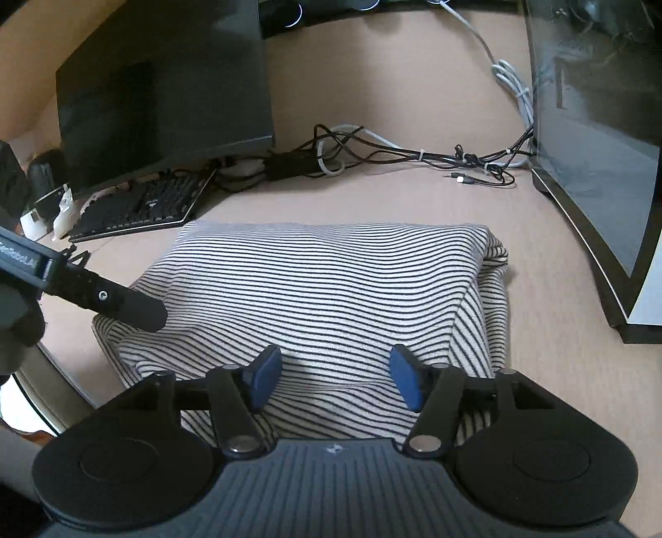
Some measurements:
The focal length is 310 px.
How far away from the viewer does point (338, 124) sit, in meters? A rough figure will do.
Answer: 0.53m
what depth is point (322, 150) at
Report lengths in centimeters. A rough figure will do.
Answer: 48cm
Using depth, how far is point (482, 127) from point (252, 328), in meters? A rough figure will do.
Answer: 0.51m
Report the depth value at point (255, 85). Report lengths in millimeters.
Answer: 337mm
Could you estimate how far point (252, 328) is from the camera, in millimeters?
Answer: 168mm
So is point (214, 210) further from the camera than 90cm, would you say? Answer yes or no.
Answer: no
